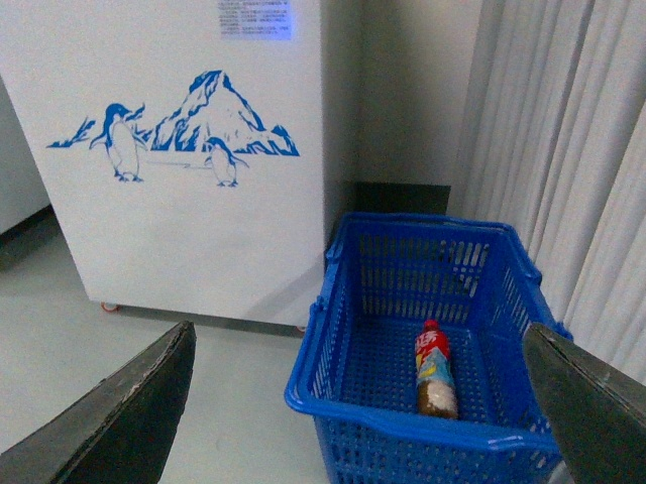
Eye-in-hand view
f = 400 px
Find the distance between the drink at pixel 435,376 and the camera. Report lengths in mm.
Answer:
655 mm
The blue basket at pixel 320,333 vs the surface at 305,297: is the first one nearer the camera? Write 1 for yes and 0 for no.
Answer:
1
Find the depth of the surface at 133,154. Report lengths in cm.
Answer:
62.9 cm
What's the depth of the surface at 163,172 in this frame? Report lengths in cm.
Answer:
63.8 cm
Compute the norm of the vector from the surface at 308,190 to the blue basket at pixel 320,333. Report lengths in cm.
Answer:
22.1 cm
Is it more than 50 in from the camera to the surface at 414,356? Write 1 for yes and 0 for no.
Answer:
0
